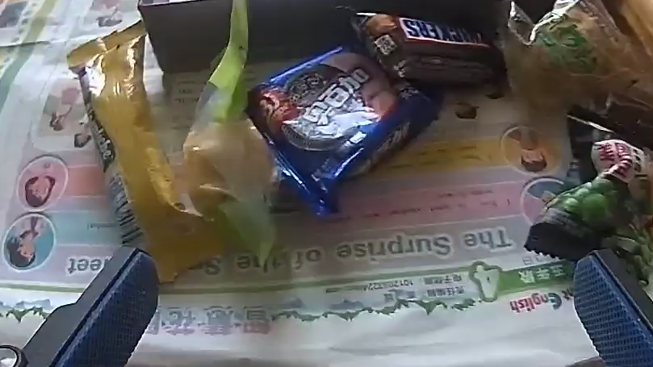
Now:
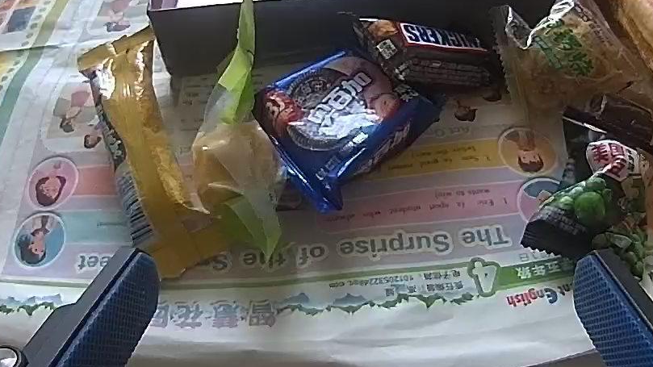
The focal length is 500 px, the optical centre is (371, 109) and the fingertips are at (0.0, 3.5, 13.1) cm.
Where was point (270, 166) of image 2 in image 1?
[264, 166]
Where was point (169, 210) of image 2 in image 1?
[160, 213]
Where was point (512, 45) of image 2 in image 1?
[514, 41]
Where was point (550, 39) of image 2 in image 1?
[554, 35]
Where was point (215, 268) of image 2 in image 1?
[207, 272]
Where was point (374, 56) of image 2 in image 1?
[372, 52]
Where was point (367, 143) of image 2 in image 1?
[365, 143]
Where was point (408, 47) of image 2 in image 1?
[408, 42]
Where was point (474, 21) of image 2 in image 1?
[475, 16]
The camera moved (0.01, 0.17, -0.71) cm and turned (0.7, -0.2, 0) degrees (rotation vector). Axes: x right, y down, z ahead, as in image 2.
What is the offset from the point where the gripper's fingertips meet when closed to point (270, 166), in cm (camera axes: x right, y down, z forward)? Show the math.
Same point in image 1: (264, 166)
Lens distortion: small
Corrected for the turn = (264, 166) rotated by (-0.7, 0.2, 0) degrees = (266, 172)
Shift in y = 172 - 166 = 6 px, too small to triangulate
Estimated depth ≈ 17.1 cm
Right of the camera = (x - centre x) * depth / focal length = (270 - 371) * 17.1 / 500 = -3.5 cm
Down from the camera = (y - centre y) * depth / focal length = (166 - 109) * 17.1 / 500 = 1.9 cm
Offset = (right, down, depth) - fingertips = (-3.5, 1.9, 17.1) - (0.0, 3.5, 13.1) = (-3.5, -1.6, 4.0) cm
Between the fingers? no
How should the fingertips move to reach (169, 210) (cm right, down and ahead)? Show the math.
Same point in image 1: (160, 213)
Lens distortion: too large to triangulate
Estimated depth ≈ 16.3 cm
Right of the camera ≈ -7.1 cm
Down from the camera ≈ 3.6 cm
Offset = (right, down, depth) - fingertips = (-7.1, 3.6, 16.3) - (0.0, 3.5, 13.1) = (-7.1, 0.1, 3.2) cm
Between the fingers? no
